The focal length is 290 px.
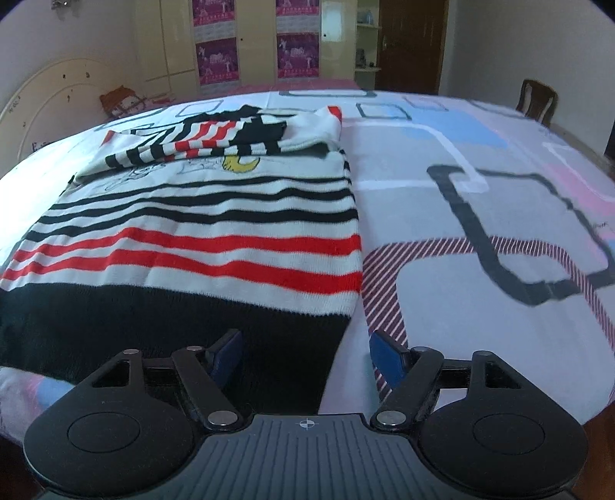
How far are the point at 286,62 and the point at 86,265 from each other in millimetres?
2732

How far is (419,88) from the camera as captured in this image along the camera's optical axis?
280.8cm

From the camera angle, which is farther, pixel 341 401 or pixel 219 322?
pixel 219 322

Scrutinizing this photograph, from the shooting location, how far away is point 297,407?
0.141 meters

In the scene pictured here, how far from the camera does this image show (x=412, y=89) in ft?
9.243

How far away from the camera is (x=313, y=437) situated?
0.052 metres

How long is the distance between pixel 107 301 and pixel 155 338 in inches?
2.44

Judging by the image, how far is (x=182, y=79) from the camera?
2.135 metres

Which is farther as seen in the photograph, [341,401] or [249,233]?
[249,233]

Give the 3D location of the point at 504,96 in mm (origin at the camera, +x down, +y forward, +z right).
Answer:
(-1547, 1815, 1795)

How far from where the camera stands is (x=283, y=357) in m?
0.163

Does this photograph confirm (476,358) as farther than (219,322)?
No

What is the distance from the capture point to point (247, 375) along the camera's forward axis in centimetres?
15.4

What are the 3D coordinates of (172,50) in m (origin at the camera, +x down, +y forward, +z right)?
(-2.020, 1.899, -1.274)

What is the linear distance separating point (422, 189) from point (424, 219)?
0.061 meters

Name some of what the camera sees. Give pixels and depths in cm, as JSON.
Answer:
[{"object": "small striped knit sweater", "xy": [200, 230], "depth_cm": 24.9}, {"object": "wardrobe", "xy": [246, 42], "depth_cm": 198.3}, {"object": "bed", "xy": [480, 200], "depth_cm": 29.2}]

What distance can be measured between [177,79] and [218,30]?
2.049 feet

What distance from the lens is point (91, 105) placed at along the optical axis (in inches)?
52.45
